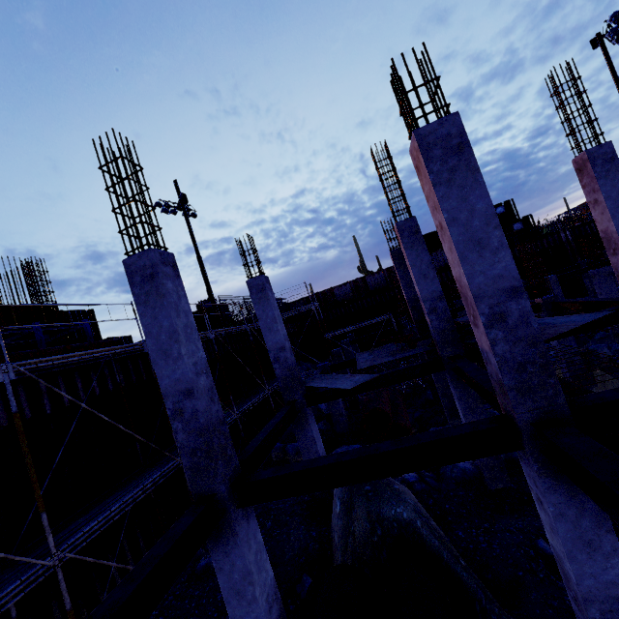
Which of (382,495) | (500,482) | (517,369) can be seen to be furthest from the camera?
(500,482)

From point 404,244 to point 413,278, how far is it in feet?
3.39

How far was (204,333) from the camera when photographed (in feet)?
46.4

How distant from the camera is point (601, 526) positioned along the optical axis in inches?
151

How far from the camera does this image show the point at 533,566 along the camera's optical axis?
6715 millimetres

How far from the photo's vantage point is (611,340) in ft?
81.4

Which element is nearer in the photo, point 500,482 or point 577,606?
point 577,606

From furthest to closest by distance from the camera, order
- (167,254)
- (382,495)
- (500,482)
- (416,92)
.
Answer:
(500,482), (382,495), (167,254), (416,92)

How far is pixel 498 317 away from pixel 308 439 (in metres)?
7.47

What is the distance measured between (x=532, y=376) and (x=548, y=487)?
4.68 feet

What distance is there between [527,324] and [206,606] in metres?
9.05

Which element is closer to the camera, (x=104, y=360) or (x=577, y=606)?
(x=577, y=606)

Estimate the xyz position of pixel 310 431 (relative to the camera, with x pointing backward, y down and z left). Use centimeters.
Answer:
(-977, 386, -5)

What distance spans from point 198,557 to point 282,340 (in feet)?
21.7

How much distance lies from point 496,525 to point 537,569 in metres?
1.30

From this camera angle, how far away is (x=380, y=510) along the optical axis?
19.4ft

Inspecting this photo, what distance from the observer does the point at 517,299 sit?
3.98 metres

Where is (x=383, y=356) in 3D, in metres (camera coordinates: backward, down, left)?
(-11.88, 1.80, -2.84)

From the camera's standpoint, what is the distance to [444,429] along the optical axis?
179 inches

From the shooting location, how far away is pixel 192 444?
5.06 metres

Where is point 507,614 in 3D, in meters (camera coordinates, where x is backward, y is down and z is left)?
(-5.39, 5.31, -3.44)

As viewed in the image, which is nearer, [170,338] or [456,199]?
[456,199]

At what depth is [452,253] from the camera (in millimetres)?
4359
